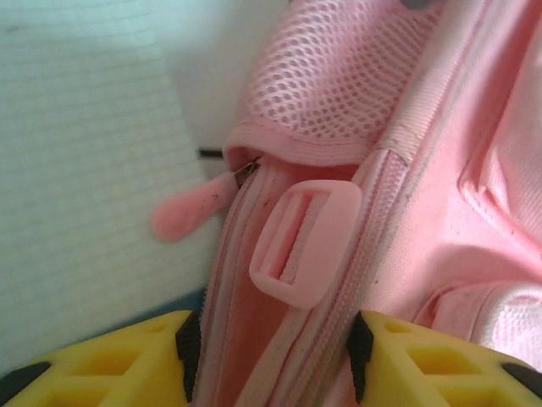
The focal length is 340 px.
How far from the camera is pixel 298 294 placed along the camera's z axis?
92mm

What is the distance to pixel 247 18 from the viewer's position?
140 millimetres

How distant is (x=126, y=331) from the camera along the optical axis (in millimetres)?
77

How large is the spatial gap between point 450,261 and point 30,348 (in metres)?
0.155

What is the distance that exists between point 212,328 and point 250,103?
0.076 meters

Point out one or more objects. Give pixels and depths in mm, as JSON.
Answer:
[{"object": "pink buckle", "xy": [306, 247], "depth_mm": 96}]

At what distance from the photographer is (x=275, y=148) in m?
0.112

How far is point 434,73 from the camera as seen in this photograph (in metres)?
0.107

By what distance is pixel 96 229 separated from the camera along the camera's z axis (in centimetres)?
10.9

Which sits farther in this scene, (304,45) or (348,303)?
(304,45)

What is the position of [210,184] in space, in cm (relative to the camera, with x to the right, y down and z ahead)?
(-2.1, -0.7, 11.8)

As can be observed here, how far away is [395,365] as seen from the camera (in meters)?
0.063

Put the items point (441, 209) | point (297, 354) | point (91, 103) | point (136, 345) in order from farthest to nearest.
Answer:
point (441, 209), point (91, 103), point (297, 354), point (136, 345)

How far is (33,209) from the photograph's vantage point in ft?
0.336

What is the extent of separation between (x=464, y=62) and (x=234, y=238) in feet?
0.317

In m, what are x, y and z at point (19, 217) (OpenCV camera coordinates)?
(-0.076, 0.004, 0.101)

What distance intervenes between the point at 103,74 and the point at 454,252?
0.152 m

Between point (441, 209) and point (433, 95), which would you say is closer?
point (433, 95)
